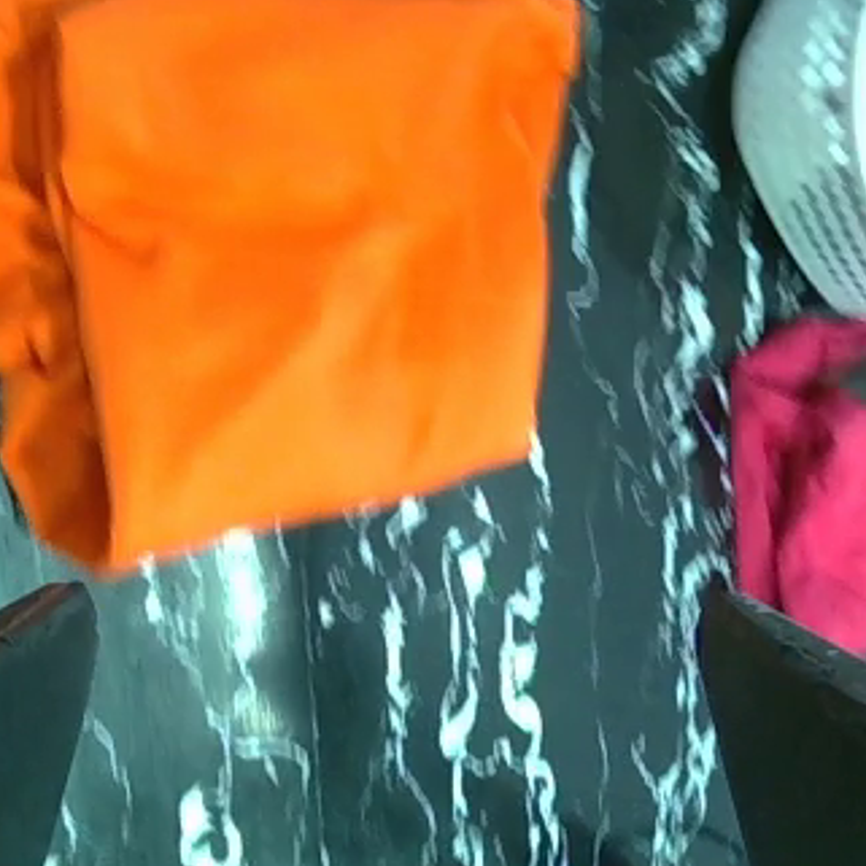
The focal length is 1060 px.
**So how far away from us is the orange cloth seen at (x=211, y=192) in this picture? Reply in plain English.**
Depth: 0.319 m.

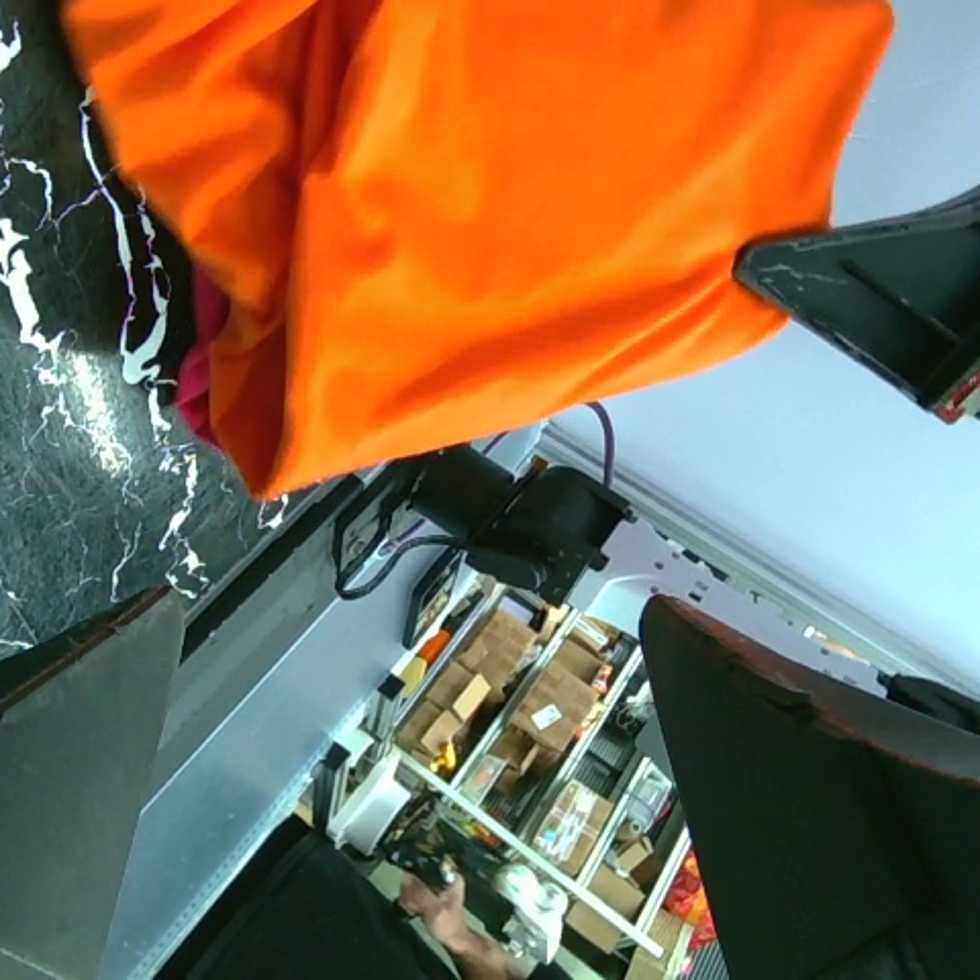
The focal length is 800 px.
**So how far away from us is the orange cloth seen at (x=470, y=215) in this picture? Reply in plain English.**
Depth: 0.241 m.

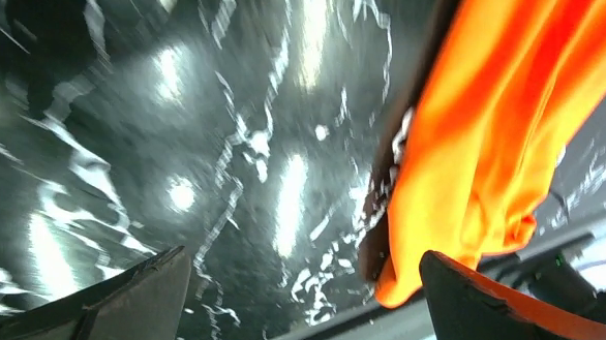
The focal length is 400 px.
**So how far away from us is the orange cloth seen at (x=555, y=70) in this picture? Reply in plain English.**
Depth: 0.210 m.

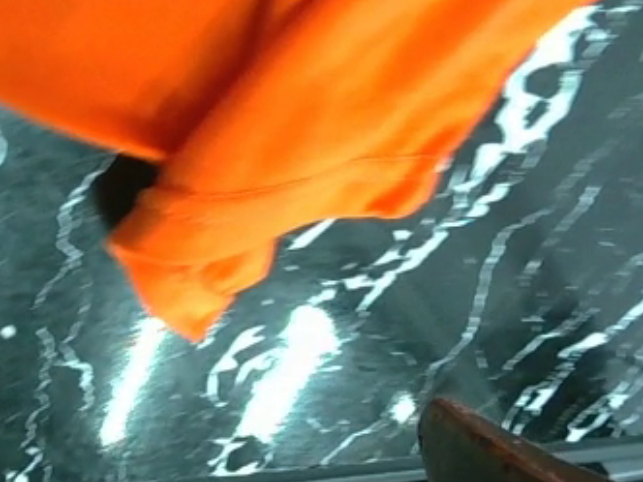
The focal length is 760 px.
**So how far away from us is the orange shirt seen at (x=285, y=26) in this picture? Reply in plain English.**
Depth: 0.156 m.

